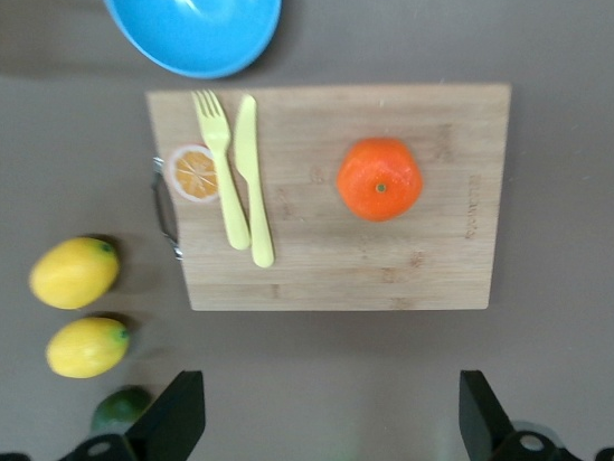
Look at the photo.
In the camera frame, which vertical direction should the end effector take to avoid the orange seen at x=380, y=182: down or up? down
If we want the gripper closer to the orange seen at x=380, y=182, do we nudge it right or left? right
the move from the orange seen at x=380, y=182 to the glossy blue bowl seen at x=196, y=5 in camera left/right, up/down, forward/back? 0.155 meters to the left, 0.150 meters up, 0.001 meters forward
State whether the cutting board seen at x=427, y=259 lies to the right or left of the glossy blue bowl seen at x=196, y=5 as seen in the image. right
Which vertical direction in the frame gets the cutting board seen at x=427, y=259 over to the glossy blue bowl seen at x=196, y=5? up
